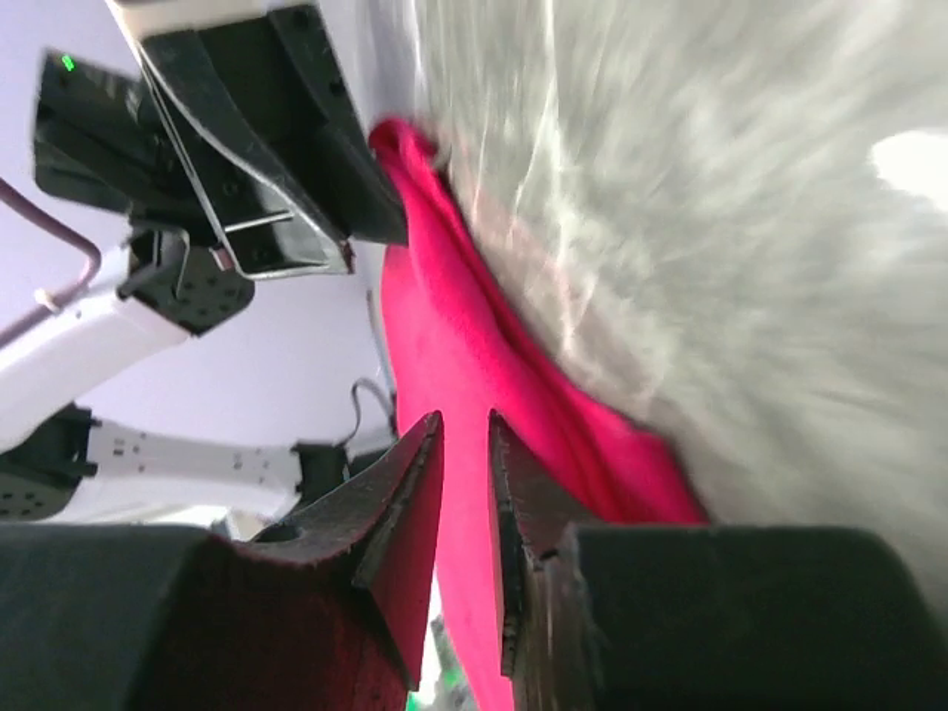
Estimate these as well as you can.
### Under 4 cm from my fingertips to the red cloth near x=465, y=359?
Yes

